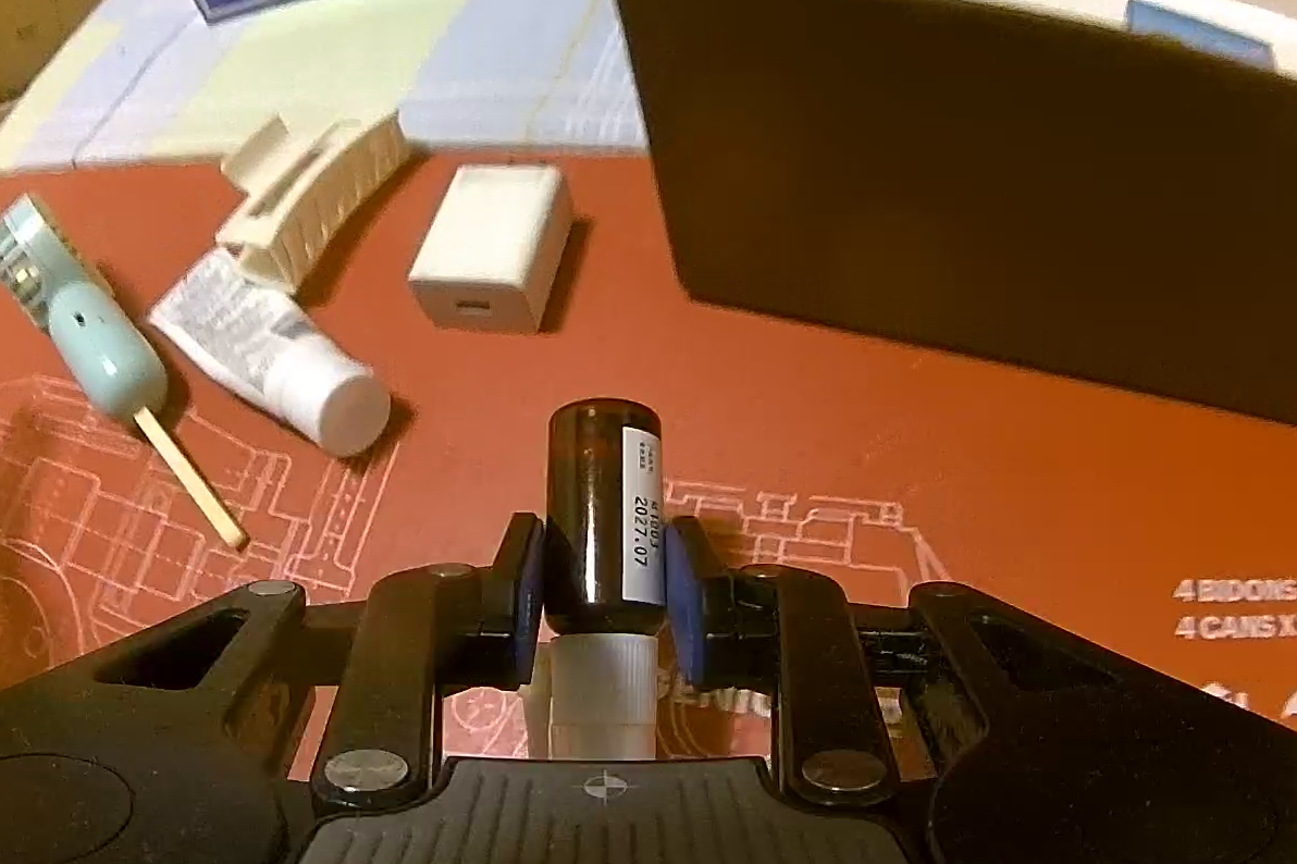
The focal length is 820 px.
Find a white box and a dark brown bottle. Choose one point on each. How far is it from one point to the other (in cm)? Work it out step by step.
White box: at (499, 229), depth ≈ 25.8 cm
Dark brown bottle: at (603, 444), depth ≈ 13.8 cm
Gap in the image plane ≈ 6.2 cm
Depth gap = 25.8 − 13.8 = 12.0 cm
Total distance = √(gap in the image plane² + depth gap²) = √(6.2² + 12.0²) = 13.5 cm
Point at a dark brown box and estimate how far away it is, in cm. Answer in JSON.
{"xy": [911, 120], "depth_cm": 16.4}
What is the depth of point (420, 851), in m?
0.049
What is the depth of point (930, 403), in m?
0.220
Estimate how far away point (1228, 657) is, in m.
0.156
